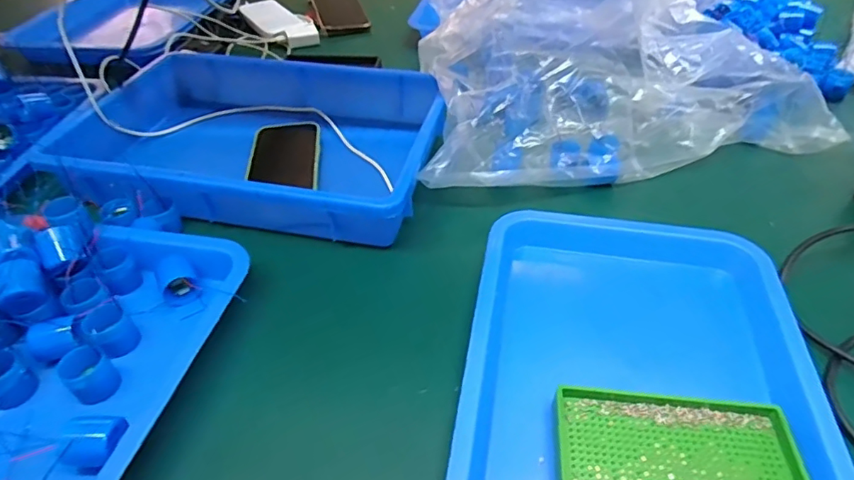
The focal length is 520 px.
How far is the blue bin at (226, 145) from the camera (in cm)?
56.6
